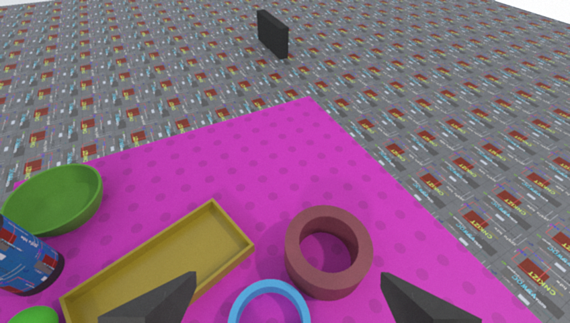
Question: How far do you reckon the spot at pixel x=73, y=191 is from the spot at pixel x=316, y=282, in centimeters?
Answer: 41.5

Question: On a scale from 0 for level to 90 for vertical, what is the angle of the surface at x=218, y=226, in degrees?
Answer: 0

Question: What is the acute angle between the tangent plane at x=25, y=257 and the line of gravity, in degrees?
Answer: 0

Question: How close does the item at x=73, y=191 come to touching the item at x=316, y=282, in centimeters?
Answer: 28.6

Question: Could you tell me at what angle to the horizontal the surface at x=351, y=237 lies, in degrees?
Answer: 90

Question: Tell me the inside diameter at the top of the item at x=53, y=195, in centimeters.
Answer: 11.9

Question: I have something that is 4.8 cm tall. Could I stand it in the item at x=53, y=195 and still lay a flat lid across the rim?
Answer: No

